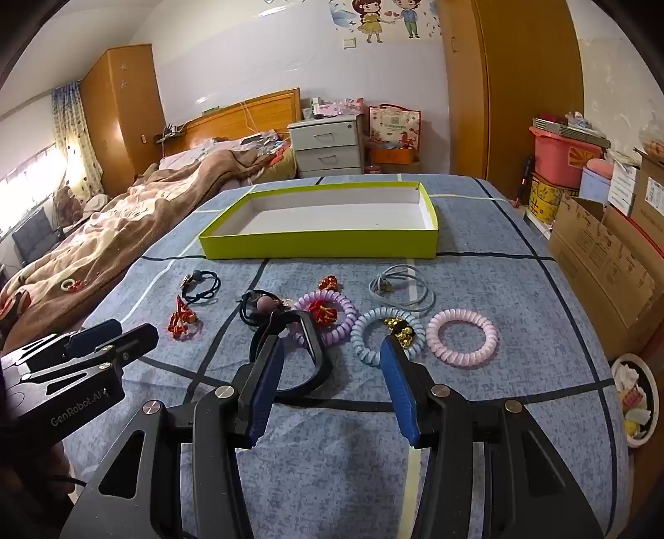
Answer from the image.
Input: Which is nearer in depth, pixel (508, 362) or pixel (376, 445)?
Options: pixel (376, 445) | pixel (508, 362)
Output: pixel (376, 445)
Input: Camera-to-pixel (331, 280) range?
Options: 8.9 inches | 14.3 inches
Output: 8.9 inches
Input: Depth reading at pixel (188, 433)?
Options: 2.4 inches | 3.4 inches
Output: 2.4 inches
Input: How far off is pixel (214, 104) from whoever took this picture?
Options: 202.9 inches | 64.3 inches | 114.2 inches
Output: 64.3 inches
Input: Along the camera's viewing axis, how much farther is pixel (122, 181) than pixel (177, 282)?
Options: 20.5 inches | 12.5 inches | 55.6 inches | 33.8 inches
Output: 55.6 inches
